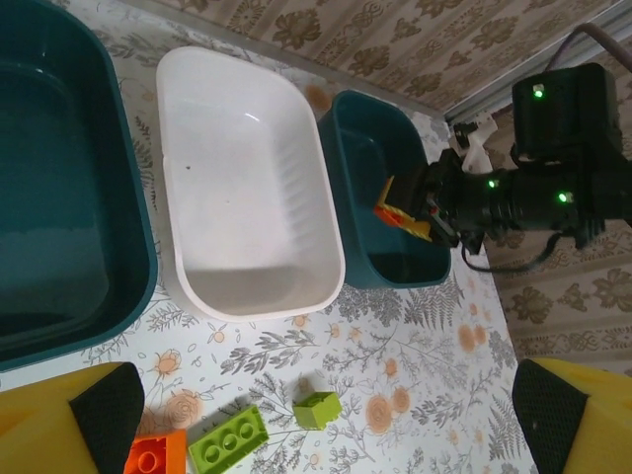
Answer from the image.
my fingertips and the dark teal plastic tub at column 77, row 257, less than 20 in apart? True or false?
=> true
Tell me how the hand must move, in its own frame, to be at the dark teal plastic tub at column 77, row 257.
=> left: 7.2 in / down: 2.6 in / forward: 7.1 in
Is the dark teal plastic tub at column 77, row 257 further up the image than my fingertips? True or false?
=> true
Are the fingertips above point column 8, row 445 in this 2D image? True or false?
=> true
